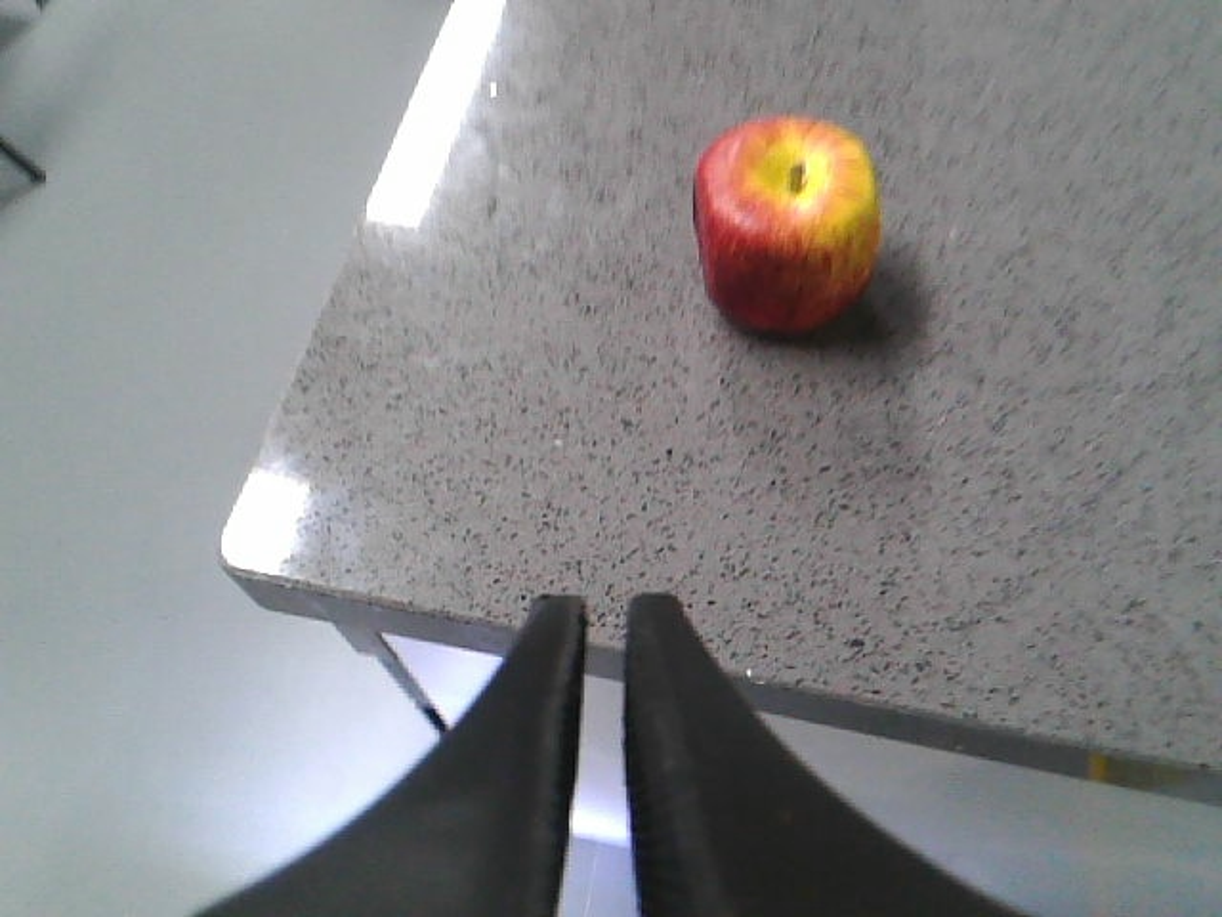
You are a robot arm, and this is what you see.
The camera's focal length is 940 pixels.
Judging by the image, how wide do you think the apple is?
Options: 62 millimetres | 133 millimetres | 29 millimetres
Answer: 62 millimetres
